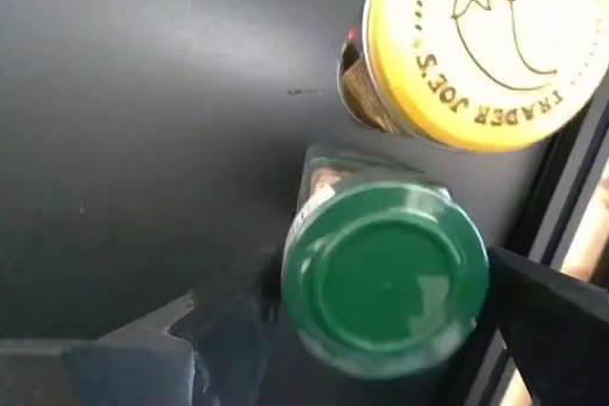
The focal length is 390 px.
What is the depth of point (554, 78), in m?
0.08
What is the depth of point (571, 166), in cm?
18.7
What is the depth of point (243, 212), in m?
0.19
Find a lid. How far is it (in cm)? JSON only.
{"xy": [489, 52], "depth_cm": 7.5}
